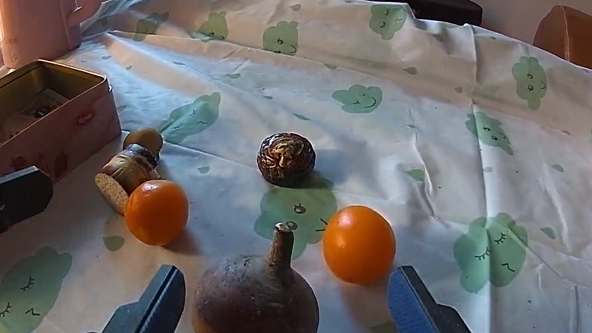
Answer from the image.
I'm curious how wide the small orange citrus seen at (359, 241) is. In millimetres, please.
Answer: 34 millimetres
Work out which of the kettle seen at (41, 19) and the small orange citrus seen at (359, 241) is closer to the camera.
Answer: the small orange citrus
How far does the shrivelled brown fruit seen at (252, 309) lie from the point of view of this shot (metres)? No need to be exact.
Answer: 0.11 metres
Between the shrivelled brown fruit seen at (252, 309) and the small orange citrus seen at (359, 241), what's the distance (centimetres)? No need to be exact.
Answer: 6 centimetres
